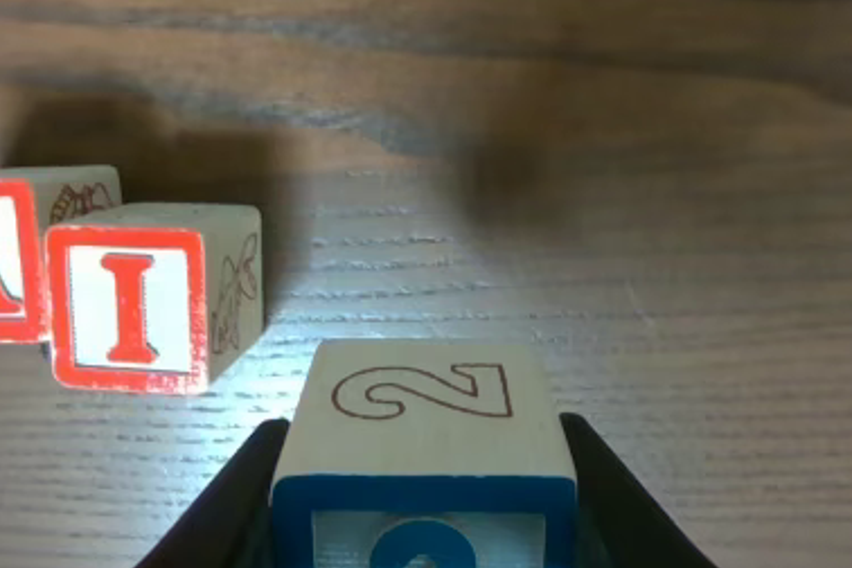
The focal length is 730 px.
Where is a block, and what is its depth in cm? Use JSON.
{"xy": [424, 483], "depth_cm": 7.1}
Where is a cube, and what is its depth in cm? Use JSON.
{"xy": [154, 262], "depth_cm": 12.6}
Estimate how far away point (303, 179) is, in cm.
15.2
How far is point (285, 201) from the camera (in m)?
0.153
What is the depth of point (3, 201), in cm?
12.8
